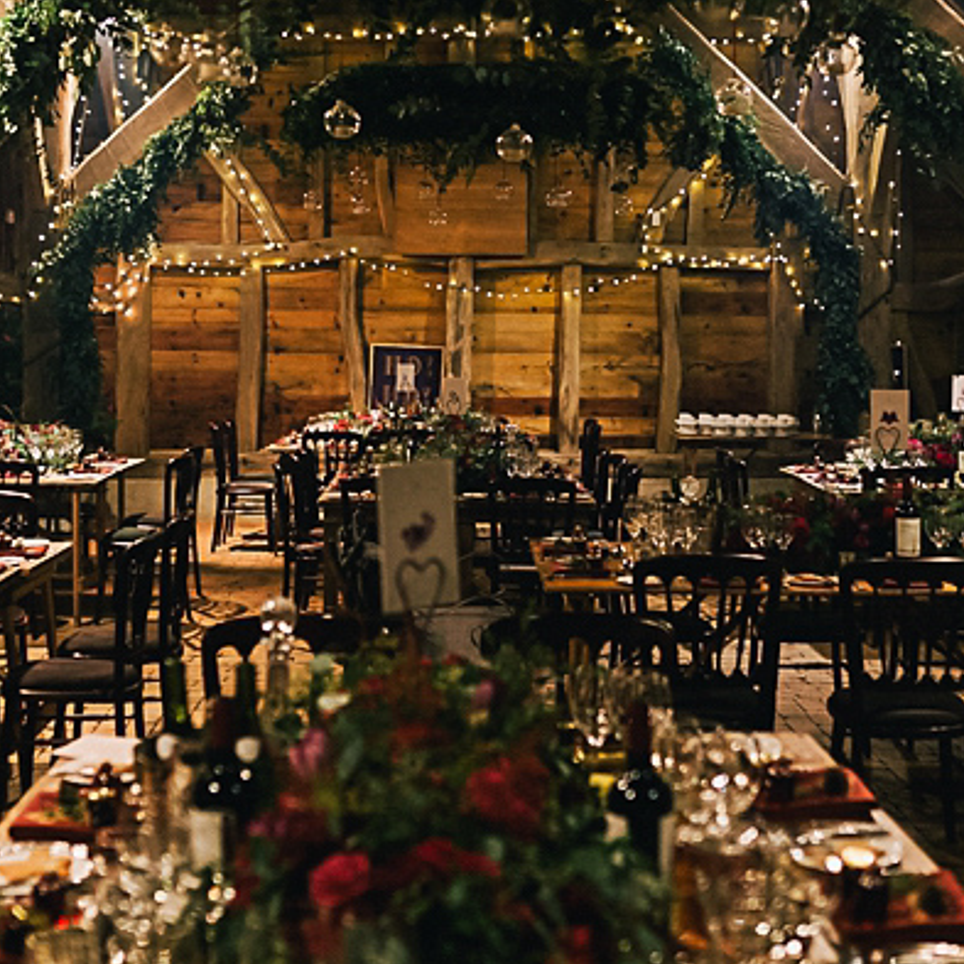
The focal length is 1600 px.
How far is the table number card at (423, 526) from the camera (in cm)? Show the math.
Opposite edges: (413, 461), (419, 610)
Physical span: about 29.2 cm
Span in pixels = sqrt((419 - 413)^2 + (610 - 461)^2) = 149 px
Distance = focal length * physical span / span in pixels = 1600 * 29.2 / 149 = 313.6 cm
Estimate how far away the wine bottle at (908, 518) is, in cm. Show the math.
Opposite edges: (908, 479), (908, 558)
Physical span: about 30.7 cm
Span in pixels = 558 - 479 = 79 px
Distance = focal length * physical span / span in pixels = 1600 * 30.7 / 79 = 621.8 cm
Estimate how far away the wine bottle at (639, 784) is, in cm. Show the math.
Opposite edges: (645, 701), (637, 851)
Physical span: about 22.2 cm
Span in pixels = sqrt((645 - 637)^2 + (851 - 701)^2) = 150 px
Distance = focal length * physical span / span in pixels = 1600 * 22.2 / 150 = 236.8 cm
